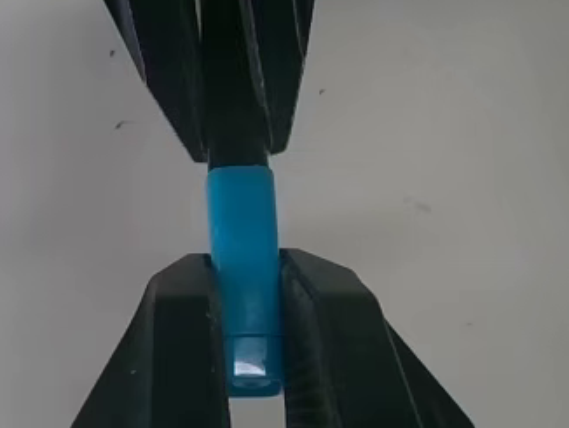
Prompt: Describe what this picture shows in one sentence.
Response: Black gripper fingers hold a glossy blue object above a pale surface with a few dark marks, with another dark, angular part reaching down from the top.

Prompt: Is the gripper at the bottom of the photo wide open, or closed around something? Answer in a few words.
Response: closed around something

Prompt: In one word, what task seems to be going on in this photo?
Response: grasping

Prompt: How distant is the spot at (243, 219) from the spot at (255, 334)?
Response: 1.7 cm

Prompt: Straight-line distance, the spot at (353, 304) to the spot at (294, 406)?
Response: 1.5 cm

